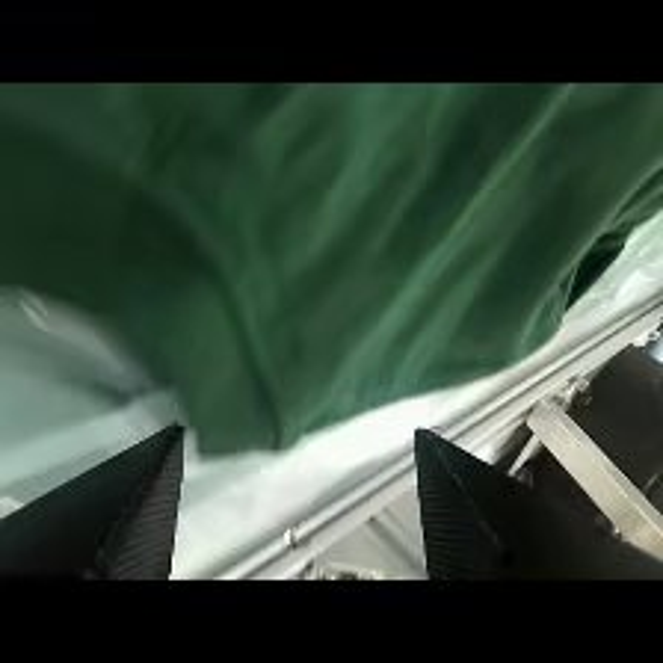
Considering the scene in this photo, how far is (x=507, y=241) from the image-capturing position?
25.3cm

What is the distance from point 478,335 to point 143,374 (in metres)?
0.16

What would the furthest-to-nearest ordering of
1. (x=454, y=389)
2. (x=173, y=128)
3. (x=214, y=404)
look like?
1. (x=454, y=389)
2. (x=214, y=404)
3. (x=173, y=128)

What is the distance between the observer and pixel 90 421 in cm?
15.9

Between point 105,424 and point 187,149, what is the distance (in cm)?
6.9

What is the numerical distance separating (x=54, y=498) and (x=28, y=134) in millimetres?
55

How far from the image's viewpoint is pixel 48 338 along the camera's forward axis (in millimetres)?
135

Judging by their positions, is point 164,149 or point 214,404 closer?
point 164,149

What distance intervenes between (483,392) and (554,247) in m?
0.13

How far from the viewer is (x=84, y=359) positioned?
14.5 centimetres

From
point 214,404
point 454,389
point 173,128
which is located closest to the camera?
point 173,128

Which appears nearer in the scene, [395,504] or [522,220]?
[522,220]

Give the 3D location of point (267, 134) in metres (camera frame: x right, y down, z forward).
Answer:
(-0.008, -0.042, 0.142)

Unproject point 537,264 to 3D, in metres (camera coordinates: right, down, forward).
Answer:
(0.085, -0.029, 0.264)

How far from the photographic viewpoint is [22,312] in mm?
126

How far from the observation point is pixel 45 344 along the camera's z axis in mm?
135

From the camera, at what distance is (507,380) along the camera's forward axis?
0.39m

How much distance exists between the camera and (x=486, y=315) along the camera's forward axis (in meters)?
0.27

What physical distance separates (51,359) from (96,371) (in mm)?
13

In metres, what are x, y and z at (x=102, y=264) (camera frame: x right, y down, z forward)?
(-0.038, -0.015, 0.132)

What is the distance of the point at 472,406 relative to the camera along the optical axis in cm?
37.9

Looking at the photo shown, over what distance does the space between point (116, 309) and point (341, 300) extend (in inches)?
2.99

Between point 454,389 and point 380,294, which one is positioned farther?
point 454,389
